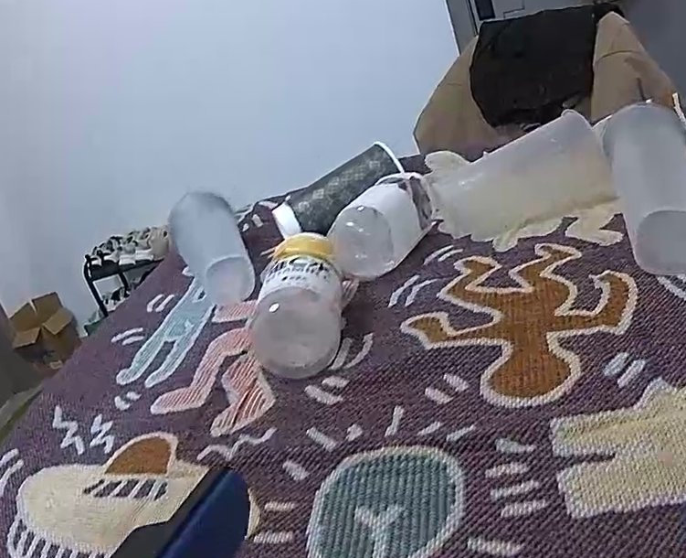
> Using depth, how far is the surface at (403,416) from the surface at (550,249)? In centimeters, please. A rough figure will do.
21
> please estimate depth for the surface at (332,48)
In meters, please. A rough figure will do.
1.83
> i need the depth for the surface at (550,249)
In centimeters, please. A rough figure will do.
44
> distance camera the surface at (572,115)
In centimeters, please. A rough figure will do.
48
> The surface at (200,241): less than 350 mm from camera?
No.
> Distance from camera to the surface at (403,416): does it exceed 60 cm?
No.
